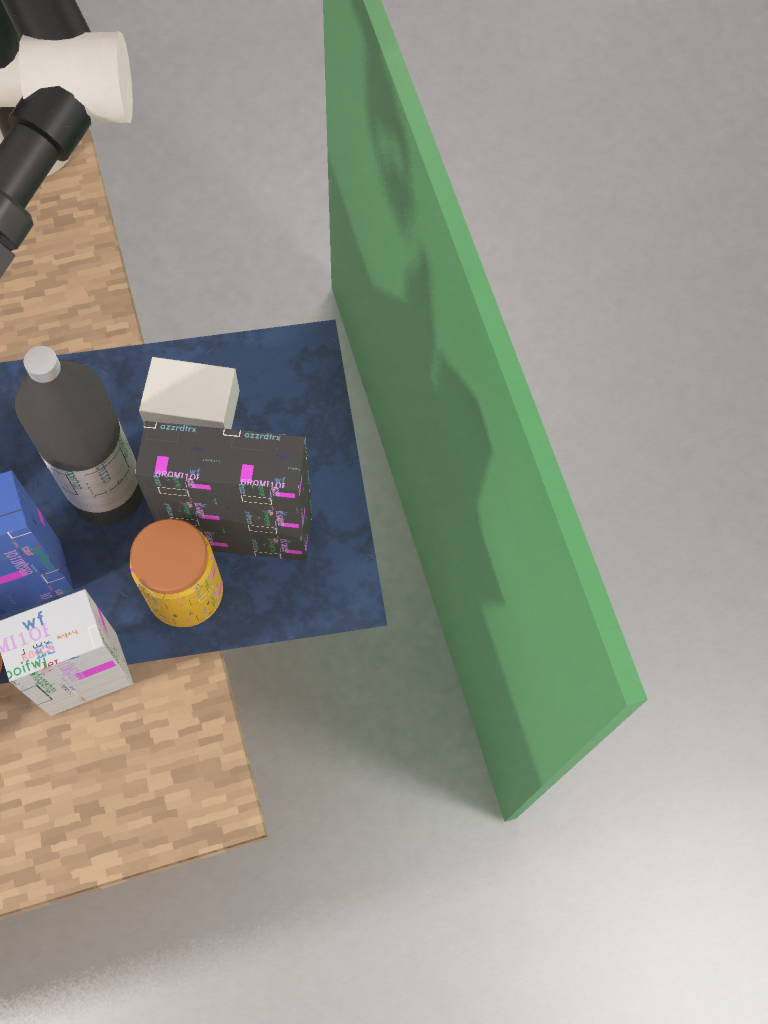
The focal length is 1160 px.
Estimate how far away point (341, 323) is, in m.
2.18
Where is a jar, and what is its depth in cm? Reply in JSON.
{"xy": [176, 572], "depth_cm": 118.3}
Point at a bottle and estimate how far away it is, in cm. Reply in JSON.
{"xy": [78, 436], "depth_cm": 112.7}
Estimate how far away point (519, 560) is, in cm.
128.2
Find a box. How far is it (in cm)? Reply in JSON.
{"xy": [63, 653], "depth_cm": 111.4}
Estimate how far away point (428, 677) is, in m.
1.93
